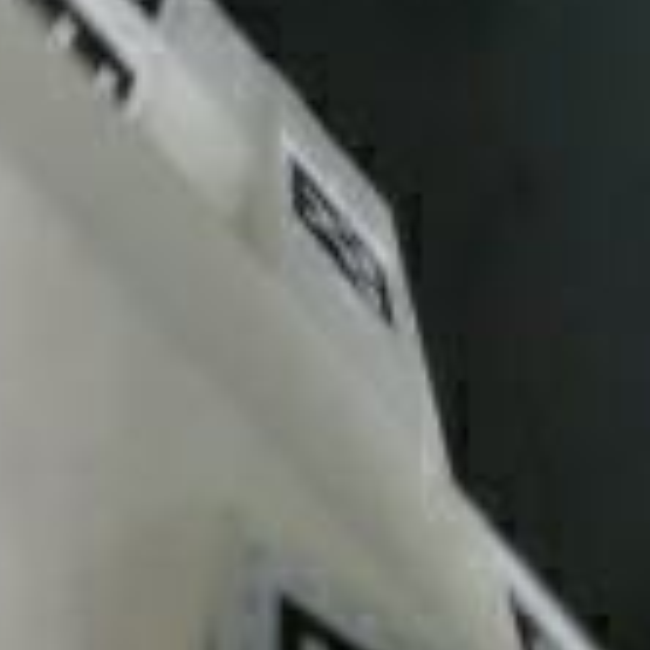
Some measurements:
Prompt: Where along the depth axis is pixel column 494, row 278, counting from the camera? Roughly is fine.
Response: About 19 cm.

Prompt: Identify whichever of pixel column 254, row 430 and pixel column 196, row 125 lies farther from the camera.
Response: Pixel column 196, row 125 is the more distant one.

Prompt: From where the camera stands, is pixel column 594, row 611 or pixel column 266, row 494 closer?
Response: The closer one is pixel column 266, row 494.

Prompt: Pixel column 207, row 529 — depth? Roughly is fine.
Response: It's 9 cm away.

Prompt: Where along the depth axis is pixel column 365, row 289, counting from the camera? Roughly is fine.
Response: Its depth is about 15 cm.

